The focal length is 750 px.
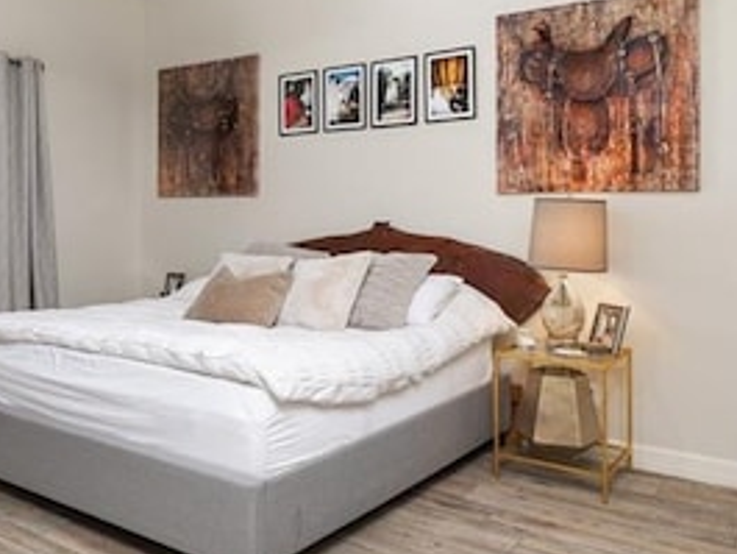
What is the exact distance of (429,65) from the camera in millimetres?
4219

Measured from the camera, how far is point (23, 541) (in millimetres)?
2755

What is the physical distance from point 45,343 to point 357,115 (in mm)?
2334

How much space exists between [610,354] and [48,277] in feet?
11.2

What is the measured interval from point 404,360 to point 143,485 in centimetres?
112

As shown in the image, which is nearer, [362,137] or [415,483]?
[415,483]

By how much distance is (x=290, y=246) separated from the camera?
460cm

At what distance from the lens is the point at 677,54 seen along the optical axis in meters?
3.58

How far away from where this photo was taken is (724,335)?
11.9 feet

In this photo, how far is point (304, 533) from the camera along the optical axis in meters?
2.60

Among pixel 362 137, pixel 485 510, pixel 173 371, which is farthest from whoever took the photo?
pixel 362 137

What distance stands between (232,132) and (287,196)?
2.14 ft

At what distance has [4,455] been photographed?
119 inches

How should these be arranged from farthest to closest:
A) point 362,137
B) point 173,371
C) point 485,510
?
point 362,137 > point 485,510 > point 173,371

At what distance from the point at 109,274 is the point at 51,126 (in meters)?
1.17

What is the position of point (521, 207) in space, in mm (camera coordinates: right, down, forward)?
(770, -381, 4014)

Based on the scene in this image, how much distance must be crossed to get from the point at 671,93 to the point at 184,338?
8.20 ft

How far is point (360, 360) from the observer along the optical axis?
9.42 ft

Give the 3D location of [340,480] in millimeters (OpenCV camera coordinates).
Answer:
(-121, 713, 2757)

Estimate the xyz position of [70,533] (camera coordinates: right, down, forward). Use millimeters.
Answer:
(-1158, 974, 2850)

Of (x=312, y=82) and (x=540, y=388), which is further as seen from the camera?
(x=312, y=82)

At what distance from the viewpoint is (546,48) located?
12.7 feet

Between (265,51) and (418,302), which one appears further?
(265,51)
